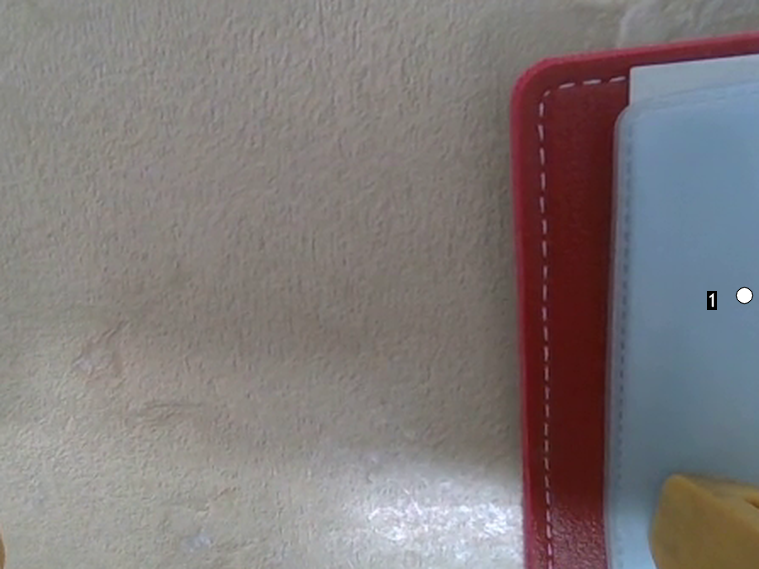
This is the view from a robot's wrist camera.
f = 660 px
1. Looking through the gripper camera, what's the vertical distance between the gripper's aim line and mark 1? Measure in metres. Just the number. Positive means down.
-0.031
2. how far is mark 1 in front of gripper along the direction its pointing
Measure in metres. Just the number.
0.007
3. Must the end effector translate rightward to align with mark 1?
Yes
